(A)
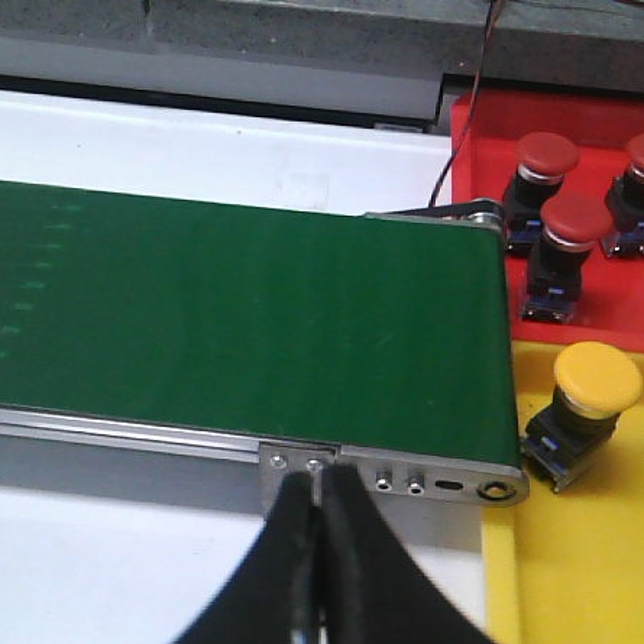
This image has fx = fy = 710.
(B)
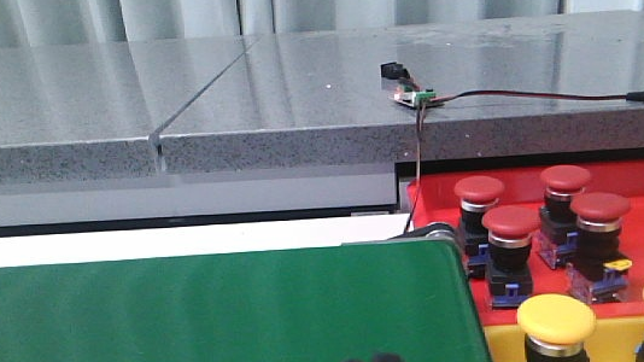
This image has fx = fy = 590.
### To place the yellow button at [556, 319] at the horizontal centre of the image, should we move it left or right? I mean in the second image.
Left

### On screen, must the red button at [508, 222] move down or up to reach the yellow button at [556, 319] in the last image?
Down

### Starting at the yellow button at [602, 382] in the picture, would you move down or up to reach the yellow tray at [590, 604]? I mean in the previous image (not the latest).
Down

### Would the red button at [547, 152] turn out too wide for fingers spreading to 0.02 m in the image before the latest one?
Yes

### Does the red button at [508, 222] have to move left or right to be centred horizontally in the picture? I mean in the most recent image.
Left

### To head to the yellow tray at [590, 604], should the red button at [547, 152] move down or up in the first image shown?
Down

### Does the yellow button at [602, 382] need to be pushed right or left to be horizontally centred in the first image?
Left

